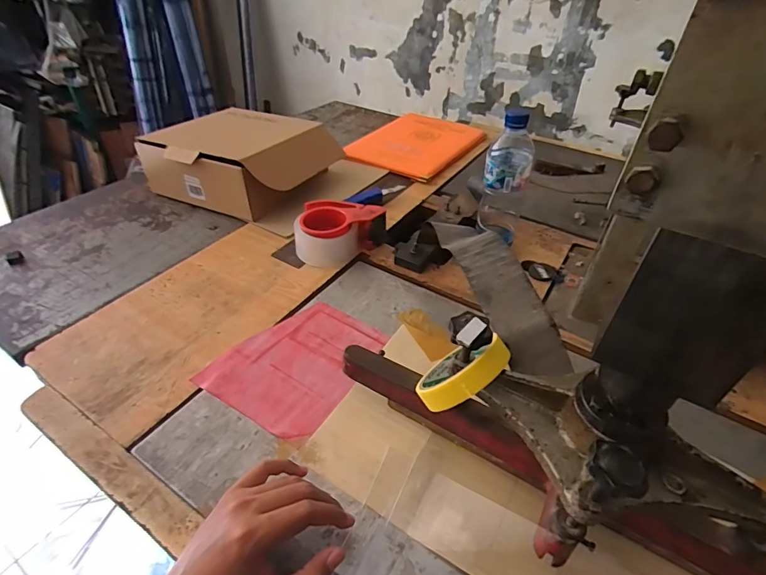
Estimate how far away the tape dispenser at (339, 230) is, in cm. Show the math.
Edge pixels: (294, 228), (385, 228)
True size ≈ 14.9 cm
Size in the image = 385 - 294 = 91 px
Focal length ≈ 420 px
Distance = focal length × true size / size in the image = 420 × 14.9 / 91 = 68.8 cm
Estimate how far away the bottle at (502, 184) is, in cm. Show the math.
Edge pixels: (522, 107), (489, 230)
True size ≈ 19.5 cm
Size in the image = √((522 - 489)² + (230 - 107)²) = 127 px
Distance = focal length × true size / size in the image = 420 × 19.5 / 127 = 64.5 cm
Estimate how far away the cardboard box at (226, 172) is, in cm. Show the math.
Edge pixels: (151, 190), (331, 134)
True size ≈ 37.7 cm
Size in the image = √((331 - 151)² + (190 - 134)²) = 189 px
Distance = focal length × true size / size in the image = 420 × 37.7 / 189 = 83.8 cm
